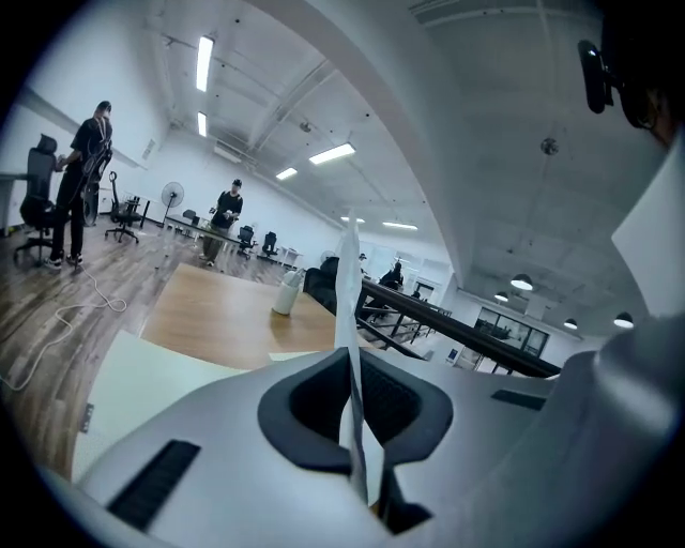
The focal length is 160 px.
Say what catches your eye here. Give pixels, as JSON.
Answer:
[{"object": "sheet", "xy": [349, 311]}]

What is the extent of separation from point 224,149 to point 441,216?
551.4 centimetres

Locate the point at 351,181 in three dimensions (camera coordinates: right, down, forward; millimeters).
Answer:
(210, -2525, 4138)

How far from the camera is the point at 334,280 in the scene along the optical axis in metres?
1.202

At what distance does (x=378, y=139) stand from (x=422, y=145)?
6.446ft

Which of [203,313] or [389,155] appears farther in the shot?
[389,155]

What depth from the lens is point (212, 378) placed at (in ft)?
0.685

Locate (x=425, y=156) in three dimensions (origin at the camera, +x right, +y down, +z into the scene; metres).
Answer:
(0.738, -1.050, 1.193)

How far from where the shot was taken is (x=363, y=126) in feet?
7.508

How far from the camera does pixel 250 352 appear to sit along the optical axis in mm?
347

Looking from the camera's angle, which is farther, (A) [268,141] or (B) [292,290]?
(A) [268,141]

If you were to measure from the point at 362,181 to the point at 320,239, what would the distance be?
8.591ft

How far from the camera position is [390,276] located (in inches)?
143.43

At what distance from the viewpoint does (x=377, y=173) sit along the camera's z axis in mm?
3488

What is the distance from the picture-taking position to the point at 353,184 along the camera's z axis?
4.260m

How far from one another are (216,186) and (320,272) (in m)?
5.039

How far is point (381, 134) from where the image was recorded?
233.4 centimetres

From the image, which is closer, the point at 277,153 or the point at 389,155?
the point at 389,155
